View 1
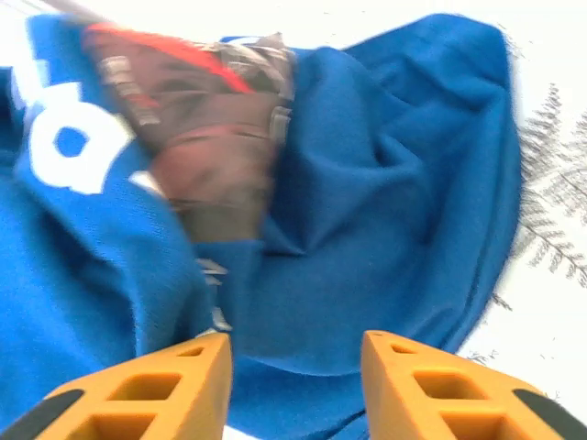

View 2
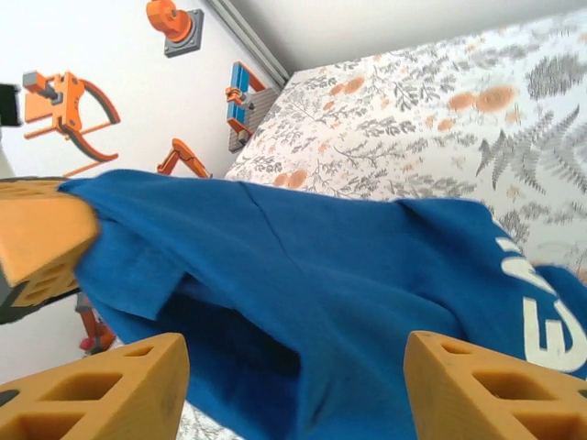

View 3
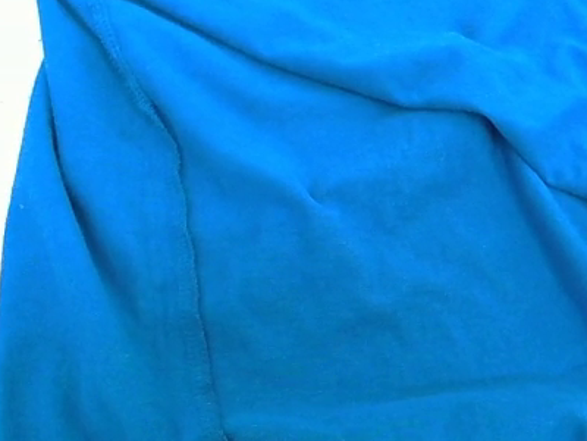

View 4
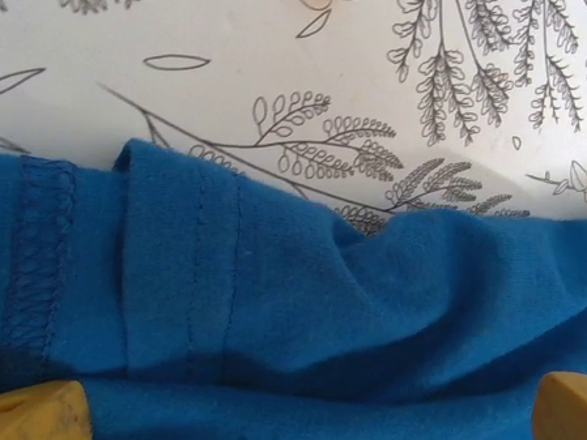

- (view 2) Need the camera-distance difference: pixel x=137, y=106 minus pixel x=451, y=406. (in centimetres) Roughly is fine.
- 63cm
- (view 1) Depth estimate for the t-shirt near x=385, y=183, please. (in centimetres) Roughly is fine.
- 15cm
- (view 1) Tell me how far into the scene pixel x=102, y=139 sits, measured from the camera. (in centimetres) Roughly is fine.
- 8cm
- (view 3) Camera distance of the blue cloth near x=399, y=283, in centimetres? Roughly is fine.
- 22cm
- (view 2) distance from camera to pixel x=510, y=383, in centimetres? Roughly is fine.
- 7cm
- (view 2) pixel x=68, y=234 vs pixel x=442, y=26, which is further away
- pixel x=442, y=26
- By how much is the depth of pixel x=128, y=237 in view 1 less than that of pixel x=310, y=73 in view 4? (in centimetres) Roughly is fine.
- 2cm
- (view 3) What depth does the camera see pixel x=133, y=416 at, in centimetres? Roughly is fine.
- 21cm
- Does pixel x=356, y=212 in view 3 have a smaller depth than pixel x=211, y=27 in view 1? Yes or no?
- yes
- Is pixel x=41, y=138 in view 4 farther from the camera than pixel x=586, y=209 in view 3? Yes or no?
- no
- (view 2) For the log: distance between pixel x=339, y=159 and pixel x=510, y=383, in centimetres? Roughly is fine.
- 49cm
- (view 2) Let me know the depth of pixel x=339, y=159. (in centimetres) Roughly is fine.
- 54cm
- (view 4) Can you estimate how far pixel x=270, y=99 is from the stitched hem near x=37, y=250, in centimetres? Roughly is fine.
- 5cm
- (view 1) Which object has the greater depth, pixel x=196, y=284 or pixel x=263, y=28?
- pixel x=263, y=28
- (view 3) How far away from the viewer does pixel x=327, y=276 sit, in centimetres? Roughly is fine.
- 22cm
